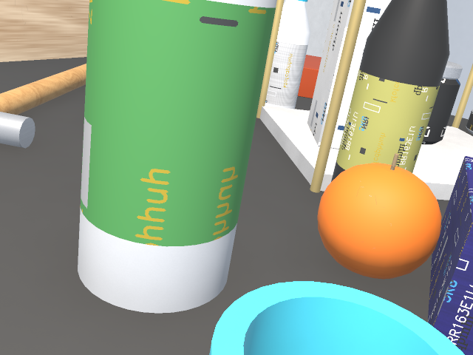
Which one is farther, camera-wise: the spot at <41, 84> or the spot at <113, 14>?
spot at <41, 84>
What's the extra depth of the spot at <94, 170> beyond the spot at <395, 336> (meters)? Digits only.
0.036
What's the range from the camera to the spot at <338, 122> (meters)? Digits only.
0.508
